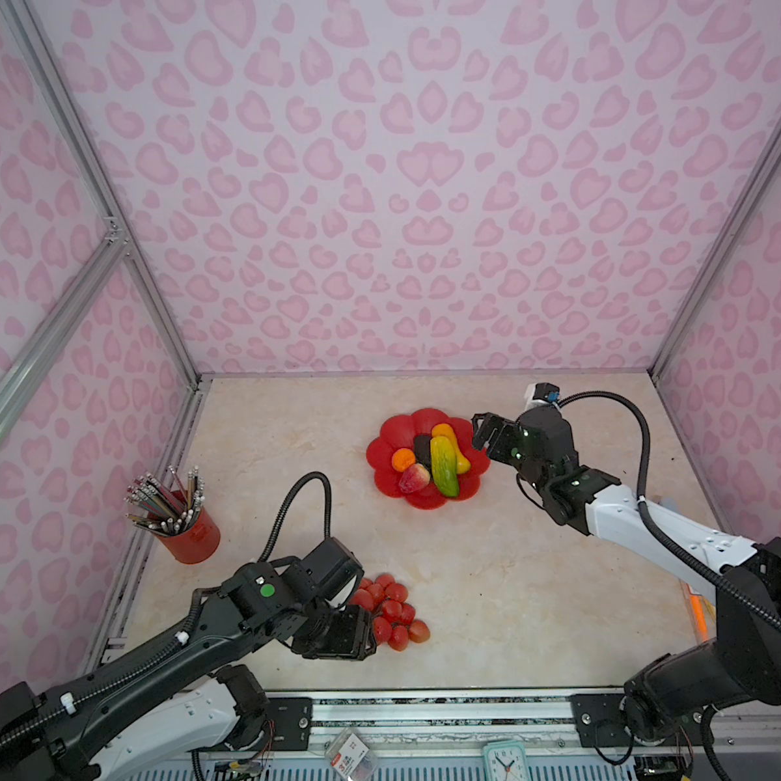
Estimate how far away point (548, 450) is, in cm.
66.1
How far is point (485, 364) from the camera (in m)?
1.263
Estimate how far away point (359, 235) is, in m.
0.995
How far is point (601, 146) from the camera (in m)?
0.874
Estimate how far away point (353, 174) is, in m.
0.901
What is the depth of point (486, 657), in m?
0.811
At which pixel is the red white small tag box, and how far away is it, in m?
(349, 746), 0.707 m
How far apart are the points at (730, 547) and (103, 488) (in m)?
0.996
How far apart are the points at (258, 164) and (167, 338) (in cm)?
48.2
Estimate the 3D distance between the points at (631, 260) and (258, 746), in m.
1.121
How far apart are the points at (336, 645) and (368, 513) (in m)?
0.357
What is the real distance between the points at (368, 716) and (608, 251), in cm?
98.3
